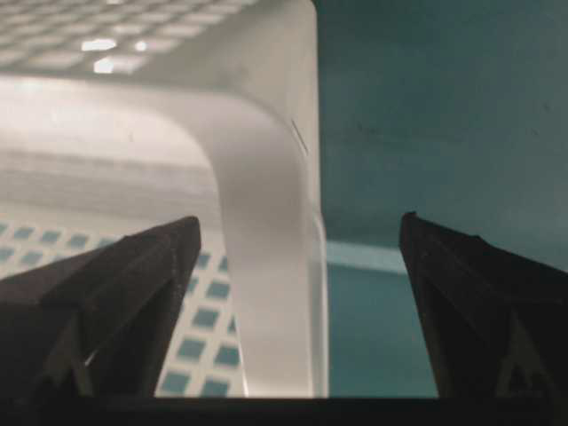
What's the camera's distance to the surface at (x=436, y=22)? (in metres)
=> Somewhere near 0.196 metres.
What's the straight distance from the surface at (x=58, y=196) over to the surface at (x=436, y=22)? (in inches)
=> The distance is about 7.7 inches.
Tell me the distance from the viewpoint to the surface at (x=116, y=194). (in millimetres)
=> It's roughly 275 millimetres from the lens.
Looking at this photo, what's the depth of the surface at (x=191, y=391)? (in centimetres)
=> Depth: 20.9 centimetres.
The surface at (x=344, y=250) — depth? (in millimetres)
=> Approximately 278 millimetres.
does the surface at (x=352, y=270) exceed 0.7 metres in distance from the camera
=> Nope.
